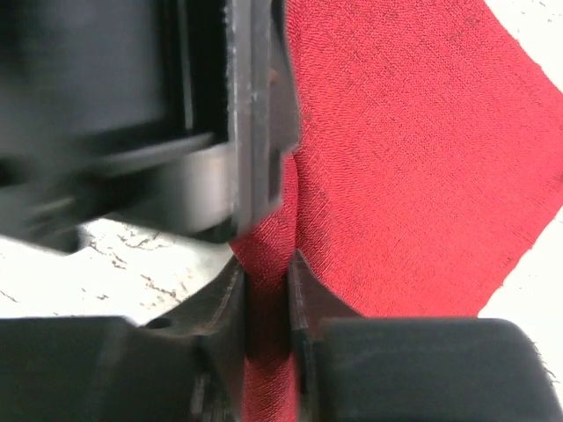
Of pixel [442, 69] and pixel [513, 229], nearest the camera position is pixel [442, 69].
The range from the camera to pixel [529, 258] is 7.7 in.
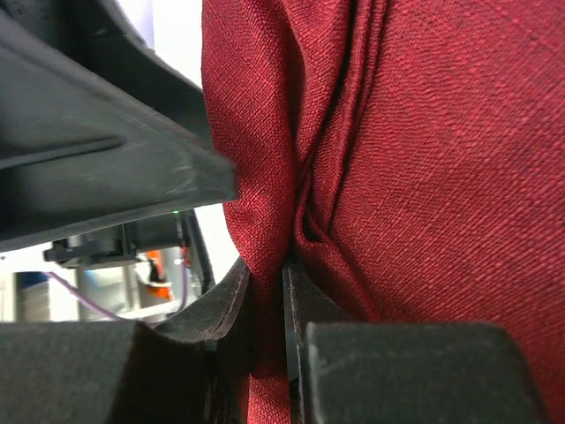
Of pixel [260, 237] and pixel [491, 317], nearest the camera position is pixel [491, 317].
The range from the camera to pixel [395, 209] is 3.8 in.
